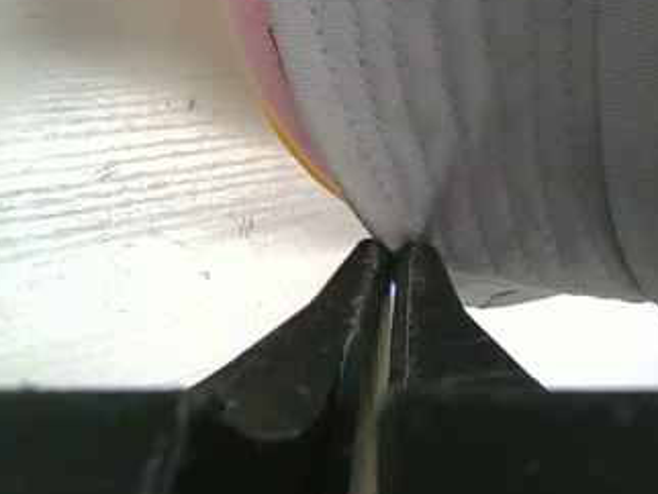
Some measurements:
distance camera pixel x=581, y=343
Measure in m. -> 0.385 m
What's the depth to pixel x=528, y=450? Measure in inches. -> 1.3 in
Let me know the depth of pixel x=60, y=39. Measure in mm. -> 218 mm
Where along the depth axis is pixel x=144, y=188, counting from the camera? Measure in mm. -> 243 mm
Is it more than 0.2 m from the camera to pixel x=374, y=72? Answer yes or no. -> no
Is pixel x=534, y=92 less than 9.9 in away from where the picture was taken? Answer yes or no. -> yes
